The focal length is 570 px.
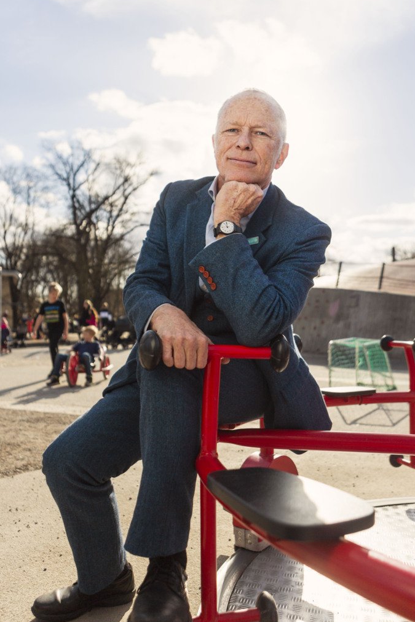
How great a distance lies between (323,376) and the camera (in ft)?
30.6

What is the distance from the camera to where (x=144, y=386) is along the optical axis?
5.18ft

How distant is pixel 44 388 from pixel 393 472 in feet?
17.1

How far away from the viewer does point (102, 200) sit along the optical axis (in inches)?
1145

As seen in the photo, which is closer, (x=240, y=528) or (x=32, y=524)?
(x=240, y=528)

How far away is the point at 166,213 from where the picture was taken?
1.94 m

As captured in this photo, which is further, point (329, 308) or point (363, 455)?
point (329, 308)

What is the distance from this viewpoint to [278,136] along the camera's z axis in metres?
1.85

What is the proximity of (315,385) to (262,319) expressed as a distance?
400mm

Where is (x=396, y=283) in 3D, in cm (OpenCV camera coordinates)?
(624, -93, 1899)

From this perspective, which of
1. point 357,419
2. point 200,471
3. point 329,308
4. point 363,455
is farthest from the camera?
point 329,308

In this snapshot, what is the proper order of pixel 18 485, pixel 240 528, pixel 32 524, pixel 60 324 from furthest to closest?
pixel 60 324 > pixel 18 485 > pixel 32 524 > pixel 240 528

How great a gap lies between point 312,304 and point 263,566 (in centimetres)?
1391

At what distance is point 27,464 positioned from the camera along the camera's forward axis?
12.2 feet

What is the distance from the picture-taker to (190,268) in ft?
5.86

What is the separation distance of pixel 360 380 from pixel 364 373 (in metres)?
1.00

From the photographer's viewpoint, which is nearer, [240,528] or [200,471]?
[200,471]

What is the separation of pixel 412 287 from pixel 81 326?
1084 cm

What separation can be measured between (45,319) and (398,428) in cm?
574

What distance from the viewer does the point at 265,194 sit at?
1.89 meters

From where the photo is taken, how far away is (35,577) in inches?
86.2

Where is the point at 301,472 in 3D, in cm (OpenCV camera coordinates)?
(60, 102, 367)

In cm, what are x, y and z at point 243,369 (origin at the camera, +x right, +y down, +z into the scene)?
(11, 18, 174)
